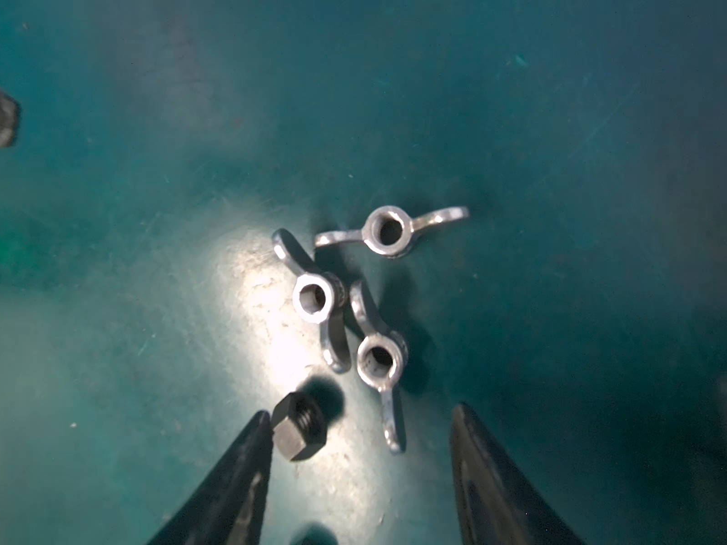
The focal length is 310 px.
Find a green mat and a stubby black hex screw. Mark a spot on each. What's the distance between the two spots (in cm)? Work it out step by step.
Green mat: pixel (102, 329), depth ≈ 16.7 cm
Stubby black hex screw: pixel (300, 432), depth ≈ 11.2 cm
Gap across the image ≈ 11.9 cm
Depth gap = 16.7 - 11.2 = 5.5 cm
Distance = sqrt(gap across the image^2 + depth gap^2) = sqrt(11.9^2 + 5.5^2) = 13.1 cm
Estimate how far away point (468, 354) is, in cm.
11.6
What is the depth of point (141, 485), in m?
0.155
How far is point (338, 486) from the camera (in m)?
0.127
